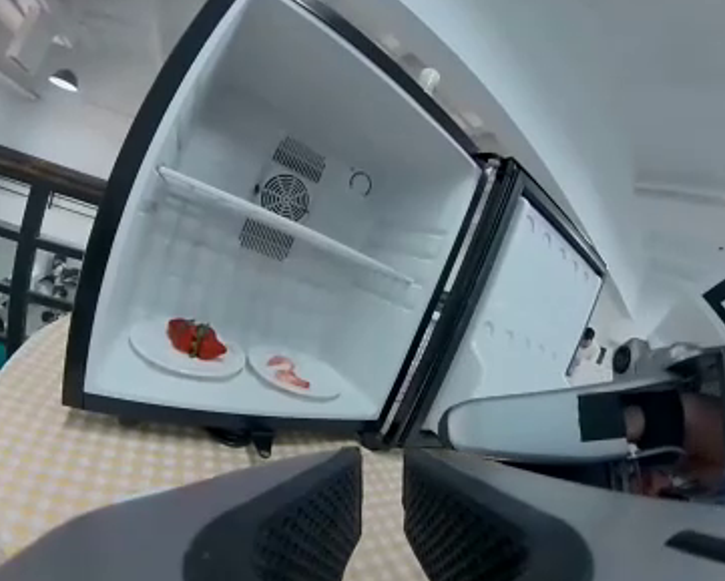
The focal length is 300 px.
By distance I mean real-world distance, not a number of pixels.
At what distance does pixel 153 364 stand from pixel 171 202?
24.0 centimetres

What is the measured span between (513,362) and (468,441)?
0.43 meters

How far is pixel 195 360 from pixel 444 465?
0.35 metres

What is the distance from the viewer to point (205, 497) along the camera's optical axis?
6.5cm

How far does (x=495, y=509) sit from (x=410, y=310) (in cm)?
39.0

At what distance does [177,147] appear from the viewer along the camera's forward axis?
0.33 metres

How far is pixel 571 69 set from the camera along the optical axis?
1.70 metres

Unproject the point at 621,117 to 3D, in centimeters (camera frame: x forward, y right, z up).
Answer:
(207.0, 240.1, 164.4)

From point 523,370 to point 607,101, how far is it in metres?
2.97

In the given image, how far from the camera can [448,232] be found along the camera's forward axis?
43.6 centimetres

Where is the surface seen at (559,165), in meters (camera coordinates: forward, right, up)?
(1.919, 1.454, 0.939)

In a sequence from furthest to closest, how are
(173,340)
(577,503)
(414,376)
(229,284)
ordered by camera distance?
(229,284) > (414,376) > (173,340) > (577,503)

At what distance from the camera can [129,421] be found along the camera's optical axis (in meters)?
0.29

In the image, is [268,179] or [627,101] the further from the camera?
[627,101]

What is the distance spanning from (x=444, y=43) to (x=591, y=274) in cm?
131.1

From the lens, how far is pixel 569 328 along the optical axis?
54.4 centimetres

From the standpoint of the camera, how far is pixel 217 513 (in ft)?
0.19

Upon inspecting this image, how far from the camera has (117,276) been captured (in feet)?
0.77

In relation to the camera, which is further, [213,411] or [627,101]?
[627,101]

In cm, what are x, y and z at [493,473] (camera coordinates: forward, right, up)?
(8.2, 4.1, -5.8)

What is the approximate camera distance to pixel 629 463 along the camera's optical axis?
9.4 centimetres

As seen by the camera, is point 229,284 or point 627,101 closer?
point 229,284

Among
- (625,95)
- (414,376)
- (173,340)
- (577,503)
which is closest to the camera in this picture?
(577,503)
